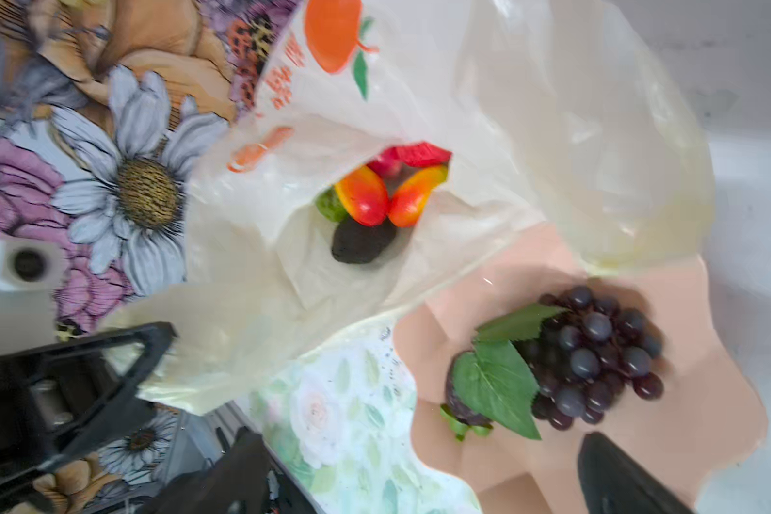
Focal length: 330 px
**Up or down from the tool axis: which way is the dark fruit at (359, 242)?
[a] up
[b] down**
[b] down

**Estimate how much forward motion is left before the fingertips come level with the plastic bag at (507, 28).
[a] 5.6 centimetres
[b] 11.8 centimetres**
[b] 11.8 centimetres

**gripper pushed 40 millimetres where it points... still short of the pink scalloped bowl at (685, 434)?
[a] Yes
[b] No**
[a] Yes

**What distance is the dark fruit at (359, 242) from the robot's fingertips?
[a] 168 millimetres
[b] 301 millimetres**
[b] 301 millimetres

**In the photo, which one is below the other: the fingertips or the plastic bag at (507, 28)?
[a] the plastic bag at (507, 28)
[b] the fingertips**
[b] the fingertips

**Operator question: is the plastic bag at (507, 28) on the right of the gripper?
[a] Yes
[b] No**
[a] Yes

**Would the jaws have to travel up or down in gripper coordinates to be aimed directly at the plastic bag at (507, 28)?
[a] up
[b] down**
[a] up

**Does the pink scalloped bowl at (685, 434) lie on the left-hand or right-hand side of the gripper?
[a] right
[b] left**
[a] right

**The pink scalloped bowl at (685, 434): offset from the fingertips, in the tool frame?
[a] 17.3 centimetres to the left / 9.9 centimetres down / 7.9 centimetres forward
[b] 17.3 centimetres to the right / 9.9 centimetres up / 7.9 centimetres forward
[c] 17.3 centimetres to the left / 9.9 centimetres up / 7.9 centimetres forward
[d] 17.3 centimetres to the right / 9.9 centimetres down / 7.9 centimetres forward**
[d] 17.3 centimetres to the right / 9.9 centimetres down / 7.9 centimetres forward

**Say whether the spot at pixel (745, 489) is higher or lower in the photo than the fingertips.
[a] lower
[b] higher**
[a] lower

